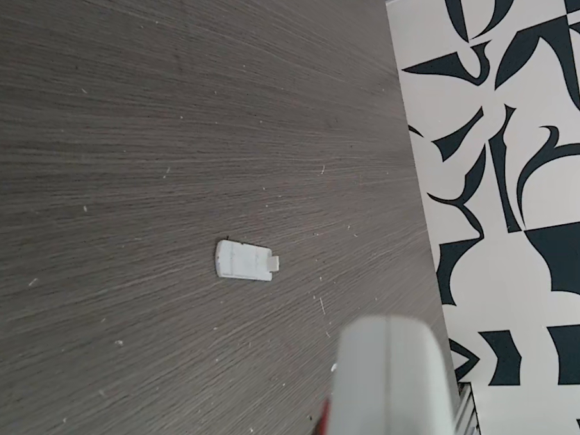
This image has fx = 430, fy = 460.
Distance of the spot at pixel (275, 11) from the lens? 44.7 cm
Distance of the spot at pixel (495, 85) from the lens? 70.7 cm
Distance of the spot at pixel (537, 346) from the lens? 71.0 cm
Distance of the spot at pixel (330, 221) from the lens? 47.0 cm
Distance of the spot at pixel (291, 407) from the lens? 37.0 cm
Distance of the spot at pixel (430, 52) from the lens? 76.9 cm
